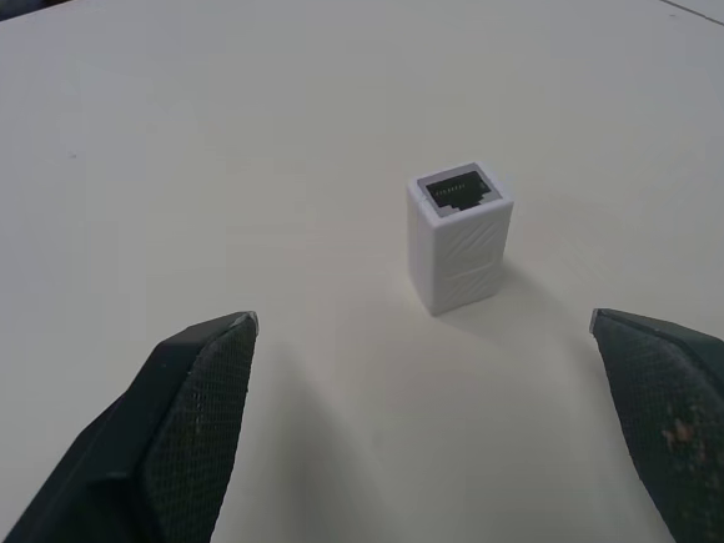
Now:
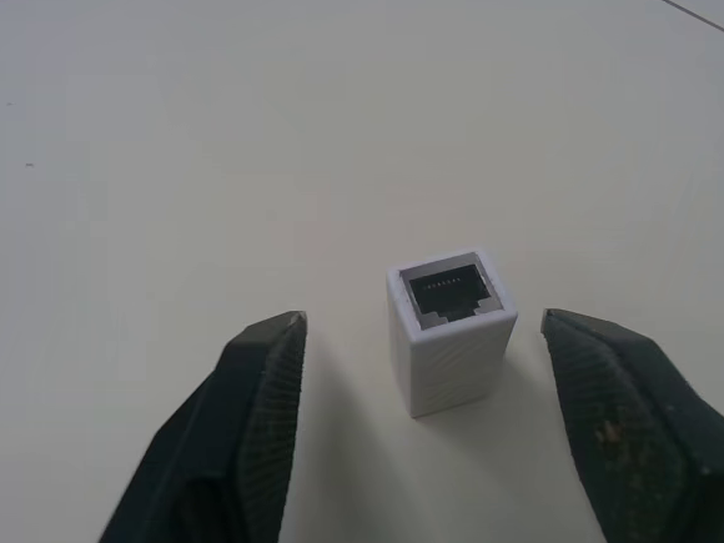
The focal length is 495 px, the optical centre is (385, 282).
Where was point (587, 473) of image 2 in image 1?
on the gripper
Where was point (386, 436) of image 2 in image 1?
[428, 337]
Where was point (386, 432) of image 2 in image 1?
[427, 334]
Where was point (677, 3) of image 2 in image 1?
out of view
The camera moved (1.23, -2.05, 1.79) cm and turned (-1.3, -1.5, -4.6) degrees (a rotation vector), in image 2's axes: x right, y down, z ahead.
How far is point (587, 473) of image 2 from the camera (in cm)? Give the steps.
Match in image 1: it moves with the camera, so can't triangulate
Depth ≈ 8.0 cm
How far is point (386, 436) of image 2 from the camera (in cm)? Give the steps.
Match in image 1: (428, 337)
Lens distortion: small
Corrected for the turn = (428, 337) rotated by (1.3, 1.5, 4.6) degrees = (437, 330)
Shift in y = 330 − 436 = -106 px
Pixels from centre = 330 − 282 = 48 px
Depth = (focal length × move down − pixels from centre × move ahead) / shift = (495 × (-2.05) − 48 × 1.79) / (-106) = (-1014.75 − 85.92) / (-106) = -1100.67 / (-106) = 10.4 cm
